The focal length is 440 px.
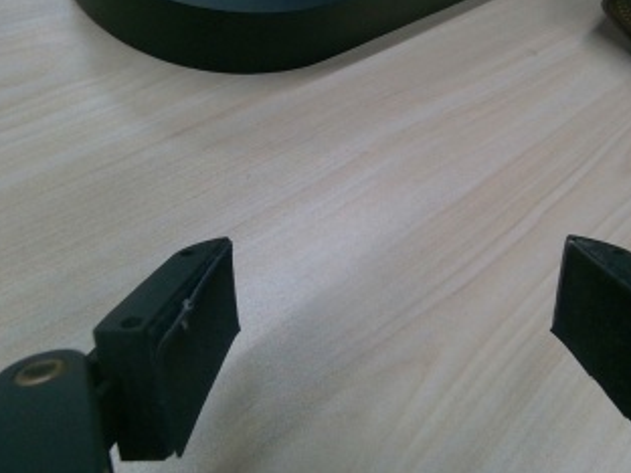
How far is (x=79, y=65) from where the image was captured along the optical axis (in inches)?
7.00

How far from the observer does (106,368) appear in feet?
0.21

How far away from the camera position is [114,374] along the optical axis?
6.5cm

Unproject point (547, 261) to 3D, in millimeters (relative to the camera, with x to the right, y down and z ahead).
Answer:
(89, 10, 161)

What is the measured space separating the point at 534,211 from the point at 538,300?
0.04 meters

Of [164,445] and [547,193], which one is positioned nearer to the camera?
[164,445]

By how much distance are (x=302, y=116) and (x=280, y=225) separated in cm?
5.3

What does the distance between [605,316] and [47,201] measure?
16.0cm

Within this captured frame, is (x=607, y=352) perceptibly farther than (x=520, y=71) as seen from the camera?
No

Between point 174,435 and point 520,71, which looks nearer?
point 174,435

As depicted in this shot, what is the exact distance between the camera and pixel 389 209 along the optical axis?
0.538 feet

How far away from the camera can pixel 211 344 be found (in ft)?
0.27

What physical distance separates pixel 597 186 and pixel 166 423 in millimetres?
195

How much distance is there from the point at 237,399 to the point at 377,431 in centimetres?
4.1

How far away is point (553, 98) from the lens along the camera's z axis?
0.21 metres

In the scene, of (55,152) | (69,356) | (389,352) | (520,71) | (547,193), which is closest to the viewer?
(69,356)

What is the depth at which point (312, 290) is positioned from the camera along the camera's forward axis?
0.475 ft

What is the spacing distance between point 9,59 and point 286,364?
15.6 cm

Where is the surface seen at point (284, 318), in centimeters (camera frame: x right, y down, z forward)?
(-0.9, 2.6, 13.9)

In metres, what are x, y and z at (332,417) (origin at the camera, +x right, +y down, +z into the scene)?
(0.005, 0.052, 0.127)

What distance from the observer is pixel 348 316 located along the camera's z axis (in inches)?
5.59

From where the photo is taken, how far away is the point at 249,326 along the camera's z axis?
137 mm

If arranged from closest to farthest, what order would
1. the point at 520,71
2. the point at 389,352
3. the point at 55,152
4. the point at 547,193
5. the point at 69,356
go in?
the point at 69,356 < the point at 389,352 < the point at 55,152 < the point at 547,193 < the point at 520,71
